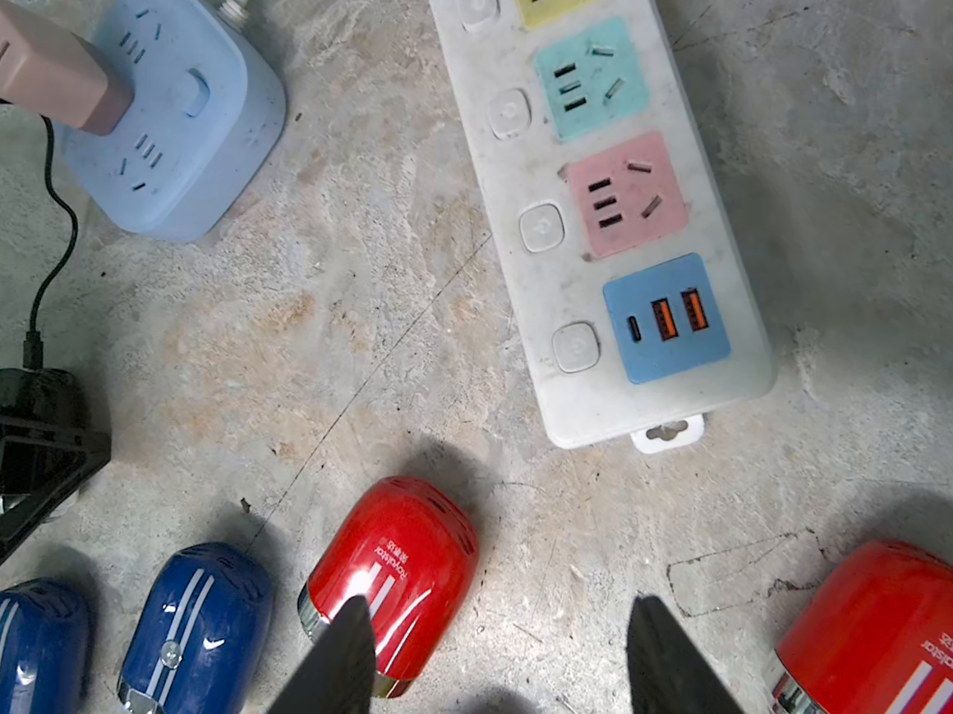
If someone slid the white power strip farther out on the gripper's same side, would it move left or right as seen by the camera?
Right
Sweeping the gripper from the image's right edge toward its left edge, which object does it meet first, the pink adapter or the white power strip?
The white power strip
Poking the pink adapter so it moves toward the image's vertical centre line: right or left side?
Left
